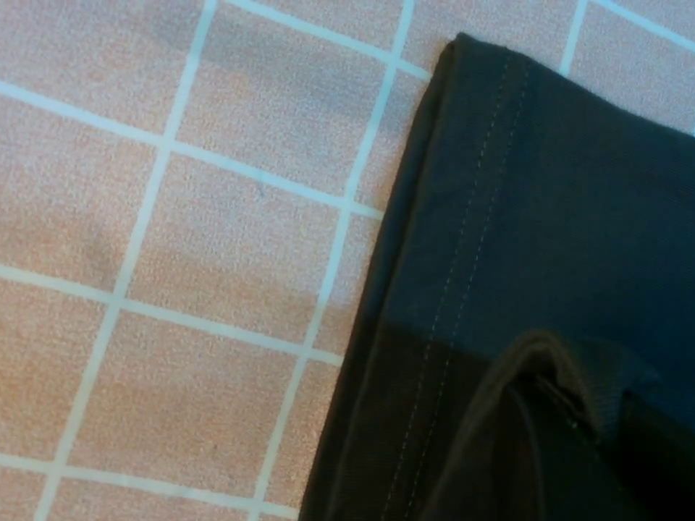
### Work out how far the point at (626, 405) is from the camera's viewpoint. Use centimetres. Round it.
10

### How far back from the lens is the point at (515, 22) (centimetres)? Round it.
18

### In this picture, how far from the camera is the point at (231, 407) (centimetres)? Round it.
15

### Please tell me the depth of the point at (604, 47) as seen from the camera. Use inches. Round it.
7

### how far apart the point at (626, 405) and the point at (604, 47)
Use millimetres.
123

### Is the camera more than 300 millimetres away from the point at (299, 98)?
No

